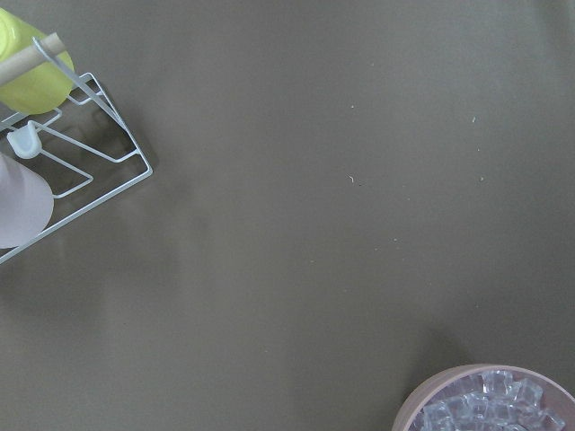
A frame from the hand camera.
Range to the surface at (66, 418), in centimetres?
Answer:
About 43.4 cm.
Range to the surface at (456, 304), in centimetres?
Answer:
About 47.6 cm.
Range to the surface at (229, 26), in centimetres?
Answer:
About 49.1 cm.
Range to the surface at (10, 81), in centimetres?
Answer:
About 30.2 cm.
Range to the surface at (391, 212), in centimetres?
Answer:
About 48.1 cm.
Range to the surface at (239, 183), in centimetres?
Answer:
About 47.3 cm.
Judge whether the surface at (486, 211) lies more than 100 cm away from the camera.
Answer:
No.
distance the surface at (229, 26) and the surface at (456, 304)
Measure in centimetres.
Answer:
About 41.6 cm.
